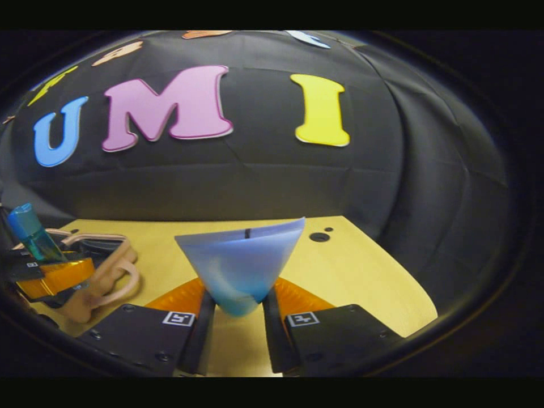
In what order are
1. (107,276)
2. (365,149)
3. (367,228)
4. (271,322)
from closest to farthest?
(271,322) < (107,276) < (365,149) < (367,228)

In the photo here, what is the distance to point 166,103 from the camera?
0.954 feet

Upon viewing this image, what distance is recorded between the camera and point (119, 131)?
0.279 m

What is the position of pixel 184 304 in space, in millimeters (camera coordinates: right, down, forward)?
(-49, 68, 75)

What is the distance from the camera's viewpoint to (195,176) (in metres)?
0.426

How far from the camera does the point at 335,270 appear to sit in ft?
0.895

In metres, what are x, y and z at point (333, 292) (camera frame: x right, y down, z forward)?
(0.104, 0.148, 0.217)

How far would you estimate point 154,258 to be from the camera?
0.279m

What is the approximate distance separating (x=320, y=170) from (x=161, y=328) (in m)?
0.525

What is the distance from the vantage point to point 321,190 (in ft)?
1.754

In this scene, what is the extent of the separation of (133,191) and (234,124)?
375 mm

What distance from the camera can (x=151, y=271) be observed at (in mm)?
236

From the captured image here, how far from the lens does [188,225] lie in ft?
1.535

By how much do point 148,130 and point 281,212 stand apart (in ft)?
1.606

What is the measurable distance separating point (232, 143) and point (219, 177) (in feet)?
0.373

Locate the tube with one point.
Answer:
[239, 263]

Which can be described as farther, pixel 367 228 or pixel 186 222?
pixel 367 228

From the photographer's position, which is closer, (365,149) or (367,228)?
(365,149)
